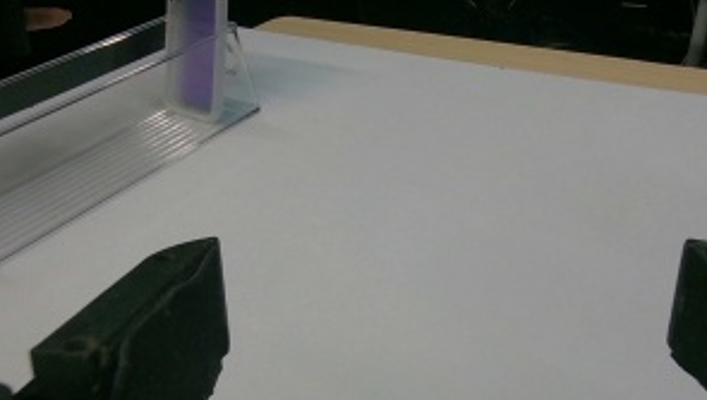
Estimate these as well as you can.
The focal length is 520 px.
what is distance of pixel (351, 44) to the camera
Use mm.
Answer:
about 598 millimeters
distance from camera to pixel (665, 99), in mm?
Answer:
about 351 millimeters
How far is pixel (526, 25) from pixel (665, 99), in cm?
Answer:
about 172.4 centimeters
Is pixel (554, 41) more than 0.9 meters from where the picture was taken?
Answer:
yep
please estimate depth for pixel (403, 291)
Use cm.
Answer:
about 25.5 centimeters
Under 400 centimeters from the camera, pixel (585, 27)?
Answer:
yep
